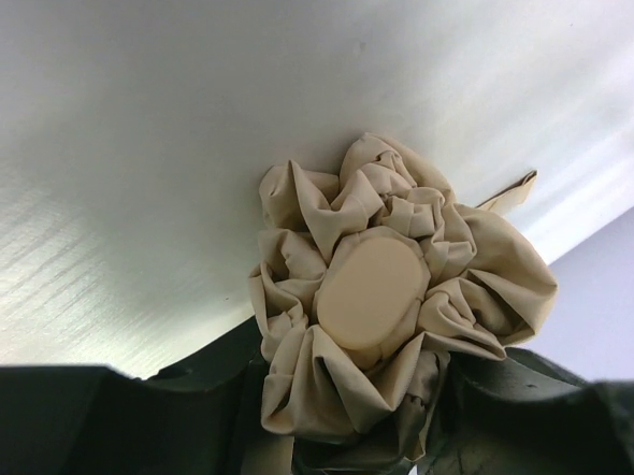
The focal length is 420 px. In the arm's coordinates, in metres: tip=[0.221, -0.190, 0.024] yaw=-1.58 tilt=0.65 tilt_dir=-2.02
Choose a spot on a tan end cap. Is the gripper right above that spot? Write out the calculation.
Tan end cap: pixel (371, 290)
Going straight down, the gripper lands at: (328, 262)
Gap right in the image ≈ -0.008 m (as if seen from straight overhead; perspective puts the point's pixel right of the landing spot)
Gap up in the image ≈ 0.065 m (as if seen from straight overhead; perspective puts the point's pixel below the landing spot)
Image right, in the arm's axes = (cos(yaw), sin(yaw)) = (cos(-1.58), sin(-1.58)) = (-0.009, -1.000)
Image up, in the arm's axes = (-sin(yaw), cos(yaw)) = (1.000, -0.009)
Move = gap right * image right + gap up * image up = -0.008 * (-0.009, -1.000) + 0.065 * (1.000, -0.009) = (0.065, 0.007) m
New position = tip + move = (0.221, -0.190) + (0.065, 0.007) = (0.286, -0.183) m
Length of the move = sqrt(0.065^2 + 0.007^2) = 0.065 m
Lined up (within 0.02 m)? 0.065 >= 0.02, so no
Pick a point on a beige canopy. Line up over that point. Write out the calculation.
Beige canopy: pixel (322, 382)
Going straight down, the gripper lands at: (328, 262)
Gap right in the image ≈ -0.025 m
Gap up in the image ≈ 0.063 m (as if seen from straight overhead; perspective puts the point's pixel below the landing spot)
Image right, in the arm's axes = (cos(yaw), sin(yaw)) = (cos(-1.58), sin(-1.58)) = (-0.009, -1.000)
Image up, in the arm's axes = (-sin(yaw), cos(yaw)) = (1.000, -0.009)
Move = gap right * image right + gap up * image up = -0.025 * (-0.009, -1.000) + 0.063 * (1.000, -0.009) = (0.063, 0.024) m
New position = tip + move = (0.221, -0.190) + (0.063, 0.024) = (0.284, -0.166) m
Length of the move = sqrt(0.063^2 + 0.024^2) = 0.067 m
Lined up before the move (within 0.02 m)? 0.067 >= 0.02, so no
